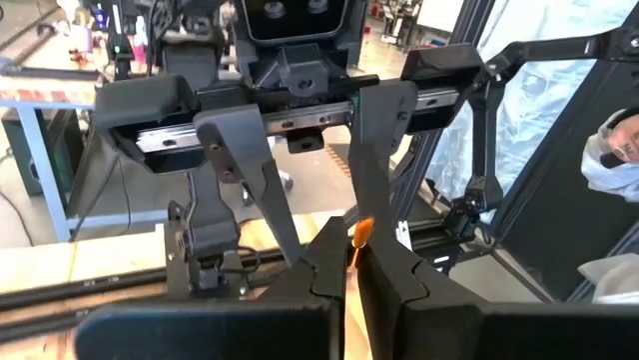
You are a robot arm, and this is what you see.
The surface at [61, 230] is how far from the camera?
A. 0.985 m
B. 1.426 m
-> B
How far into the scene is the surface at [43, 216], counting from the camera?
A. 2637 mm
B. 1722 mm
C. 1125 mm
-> B
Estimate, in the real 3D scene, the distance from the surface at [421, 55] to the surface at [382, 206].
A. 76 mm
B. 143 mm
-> A
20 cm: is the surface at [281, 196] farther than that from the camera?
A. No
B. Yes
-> A
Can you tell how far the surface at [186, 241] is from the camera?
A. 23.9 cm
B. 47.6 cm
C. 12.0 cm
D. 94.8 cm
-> B
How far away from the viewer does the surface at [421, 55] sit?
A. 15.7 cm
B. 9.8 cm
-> A
